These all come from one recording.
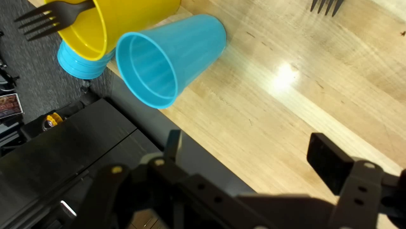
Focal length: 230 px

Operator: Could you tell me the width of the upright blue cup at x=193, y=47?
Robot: roughly 6.4 centimeters
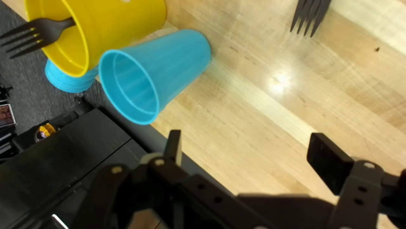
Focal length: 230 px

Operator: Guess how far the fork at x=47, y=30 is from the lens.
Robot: roughly 23.7 centimeters
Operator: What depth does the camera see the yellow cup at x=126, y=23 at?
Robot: roughly 23.9 centimeters
